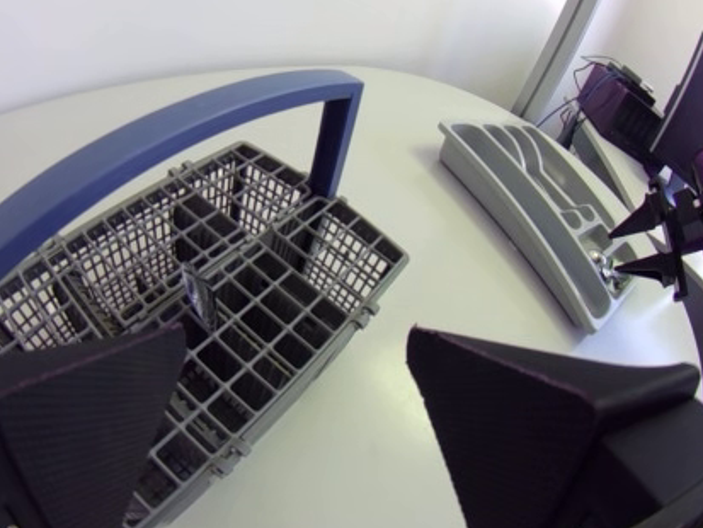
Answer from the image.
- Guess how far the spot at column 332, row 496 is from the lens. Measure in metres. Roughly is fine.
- 0.24 metres.
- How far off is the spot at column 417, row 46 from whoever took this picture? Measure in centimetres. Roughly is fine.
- 80 centimetres.
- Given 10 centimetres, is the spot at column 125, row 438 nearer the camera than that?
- Yes.
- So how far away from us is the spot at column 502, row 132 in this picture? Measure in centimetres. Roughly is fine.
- 59 centimetres.
